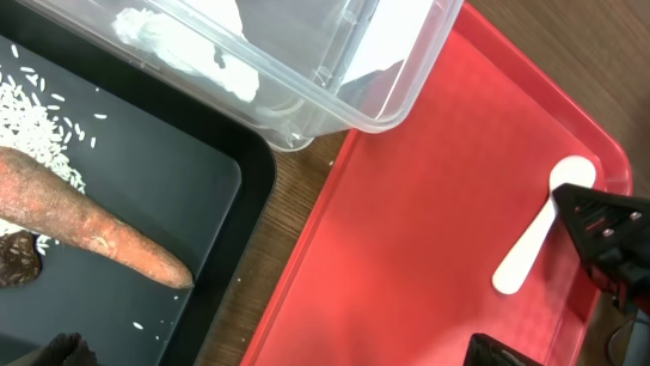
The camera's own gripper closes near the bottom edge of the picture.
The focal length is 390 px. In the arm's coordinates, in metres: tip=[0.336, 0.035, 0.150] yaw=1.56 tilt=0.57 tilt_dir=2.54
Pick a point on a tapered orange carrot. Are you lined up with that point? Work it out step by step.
Tapered orange carrot: at (8, 184)
Spot straight below the gripper: (193, 273)
Error right in the picture ≈ -0.090 m
Error up in the picture ≈ 0.049 m
Picture right, in the arm's axes = (cos(yaw), sin(yaw)) = (cos(1.56), sin(1.56)) = (0.011, 1.000)
Picture up, in the arm's axes = (-sin(yaw), cos(yaw)) = (-1.000, 0.011)
Move = error right × picture right + error up × picture up = -0.090 × (0.011, 1.000) + 0.049 × (-1.000, 0.011) = (-0.050, -0.089) m
Goal = tip + move = (0.336, 0.035) + (-0.050, -0.089) = (0.286, -0.054) m
Length of the move = √((-0.050)² + (-0.089)²) = 0.102 m
Lined up (within 0.02 m)? 0.102 ≥ 0.02, so no
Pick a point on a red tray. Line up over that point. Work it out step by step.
Red tray: at (430, 201)
Spot straight below the gripper: (193, 273)
Error right in the picture ≈ 0.186 m
Error up in the picture ≈ 0.049 m
Picture right, in the arm's axes = (cos(yaw), sin(yaw)) = (cos(1.56), sin(1.56)) = (0.011, 1.000)
Picture up, in the arm's axes = (-sin(yaw), cos(yaw)) = (-1.000, 0.011)
Move = error right × picture right + error up × picture up = 0.186 × (0.011, 1.000) + 0.049 × (-1.000, 0.011) = (-0.047, 0.187) m
Goal = tip + move = (0.336, 0.035) + (-0.047, 0.187) = (0.289, 0.222) m
Length of the move = √((-0.047)² + 0.187²) = 0.193 m
Already lined up (within 0.02 m)? 0.193 ≥ 0.02, so no
